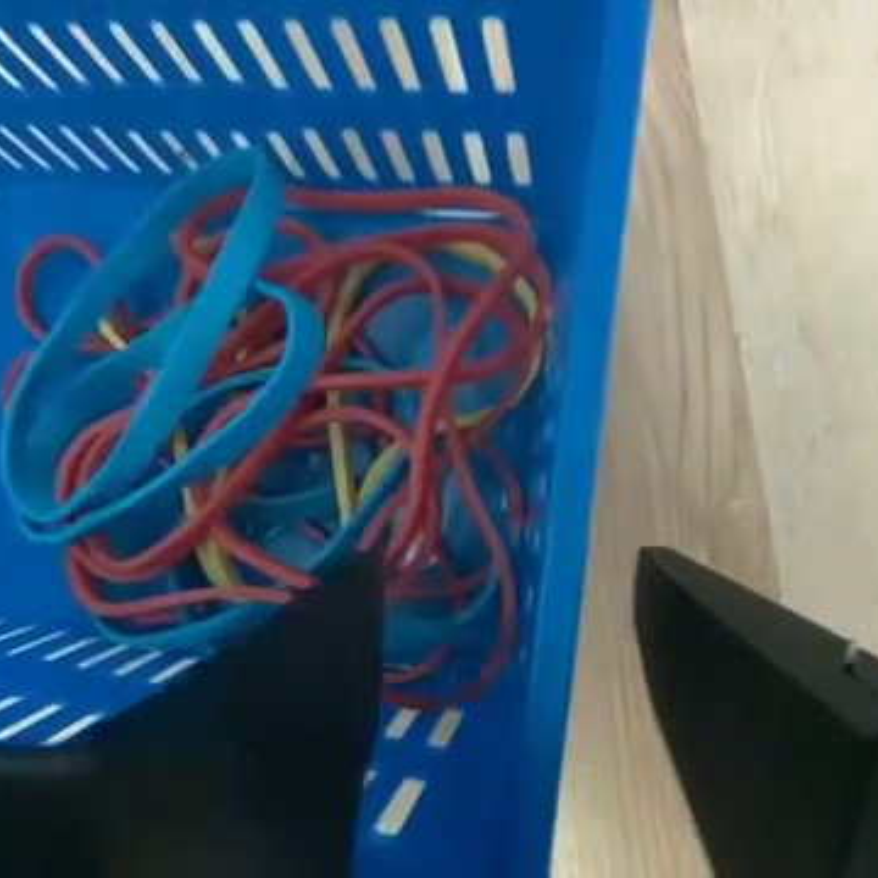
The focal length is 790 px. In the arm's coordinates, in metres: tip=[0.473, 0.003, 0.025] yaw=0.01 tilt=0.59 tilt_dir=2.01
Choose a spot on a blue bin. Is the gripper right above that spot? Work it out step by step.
Blue bin: at (588, 367)
Going straight down, the gripper lands at: (539, 584)
Error right in the picture ~ 0.013 m
Error up in the picture ~ 0.022 m
Picture right, in the arm's axes = (cos(yaw), sin(yaw)) = (cos(0.01), sin(0.01)) = (1.000, 0.010)
Picture up, in the arm's axes = (-sin(yaw), cos(yaw)) = (-0.010, 1.000)
Move = error right * picture right + error up * picture up = 0.013 * (1.000, 0.010) + 0.022 * (-0.010, 1.000) = (0.013, 0.022) m
Target = tip + move = (0.473, 0.003) + (0.013, 0.022) = (0.486, 0.025) m
Distance to move = sqrt(0.013**2 + 0.022**2) = 0.026 m
Lined up (within 0.02 m)? 0.026 >= 0.02, so no
